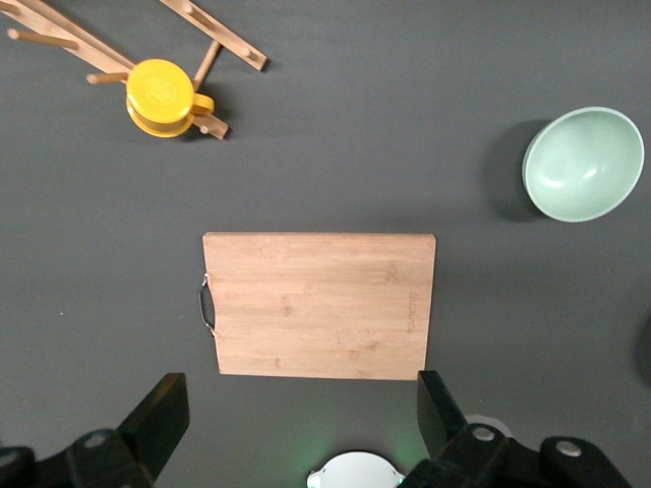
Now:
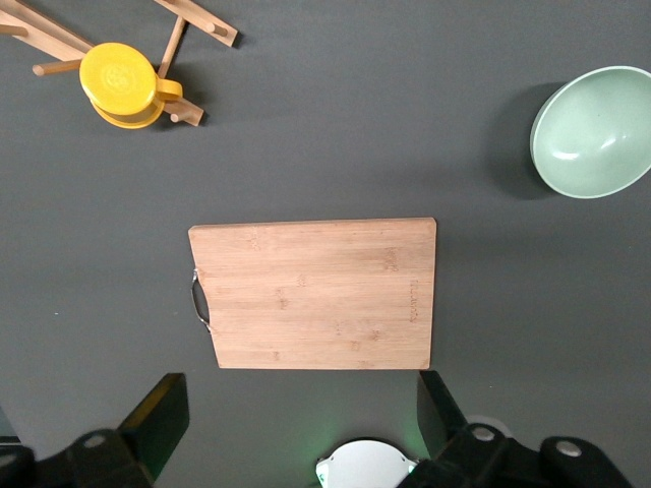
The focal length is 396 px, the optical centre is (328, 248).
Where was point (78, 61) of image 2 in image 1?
[122, 73]
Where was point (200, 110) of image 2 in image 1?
[225, 125]
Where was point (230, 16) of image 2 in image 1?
[260, 44]
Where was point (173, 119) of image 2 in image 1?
[203, 130]
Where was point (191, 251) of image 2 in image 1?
[204, 256]
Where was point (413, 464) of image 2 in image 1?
[403, 477]
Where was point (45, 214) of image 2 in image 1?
[64, 214]
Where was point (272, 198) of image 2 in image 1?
[284, 210]
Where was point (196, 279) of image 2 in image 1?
[206, 283]
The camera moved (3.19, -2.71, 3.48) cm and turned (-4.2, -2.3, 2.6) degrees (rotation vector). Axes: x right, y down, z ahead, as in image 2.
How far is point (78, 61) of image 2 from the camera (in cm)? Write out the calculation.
In image 1: (122, 73)
Lens distortion: small
Without the rotation = (122, 73) rotated by (4.2, 2.3, -2.6) degrees = (127, 51)
Parallax in x = 127 - 78 = 49 px
Pixels from centre = 127 - 328 = -201 px
Depth = (focal length · move right - pixels from centre · move ahead) / parallax = (396 · 3.19 - (-201) · 3.48) / 49 = (1263.24 - (-699.48)) / 49 = 1962.72 / 49 = 40.1 cm
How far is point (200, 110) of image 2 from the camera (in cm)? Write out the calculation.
In image 1: (225, 125)
Lens distortion: small
Without the rotation = (225, 125) rotated by (4.2, 2.3, -2.6) degrees = (233, 98)
Parallax in x = 233 - 200 = 33 px
Pixels from centre = 233 - 328 = -95 px
Depth = (focal length · move right - pixels from centre · move ahead) / parallax = (396 · 3.19 - (-95) · 3.48) / 33 = (1263.24 - (-330.6)) / 33 = 1593.84 / 33 = 48.3 cm
